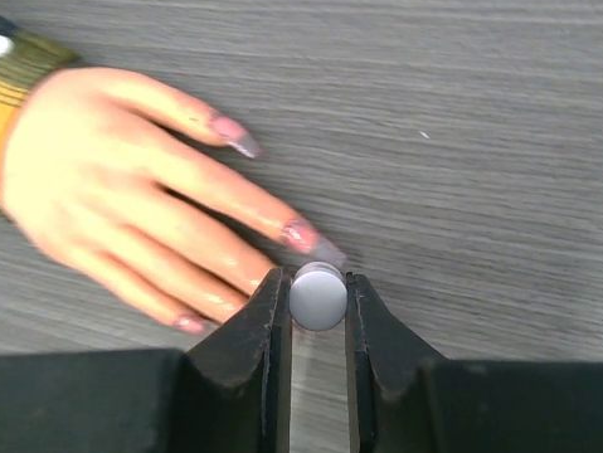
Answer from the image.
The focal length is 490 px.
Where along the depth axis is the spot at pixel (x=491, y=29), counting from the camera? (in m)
about 0.193 metres

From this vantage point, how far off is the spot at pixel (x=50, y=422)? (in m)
about 0.032 metres

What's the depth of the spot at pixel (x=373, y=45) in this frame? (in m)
about 0.207 metres

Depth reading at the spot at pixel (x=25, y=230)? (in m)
about 0.211 metres

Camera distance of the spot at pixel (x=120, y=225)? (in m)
about 0.193 metres

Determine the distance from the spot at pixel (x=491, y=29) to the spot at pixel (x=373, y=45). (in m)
about 0.048 metres

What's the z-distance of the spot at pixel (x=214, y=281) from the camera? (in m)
about 0.187 metres

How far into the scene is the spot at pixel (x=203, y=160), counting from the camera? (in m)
about 0.189 metres

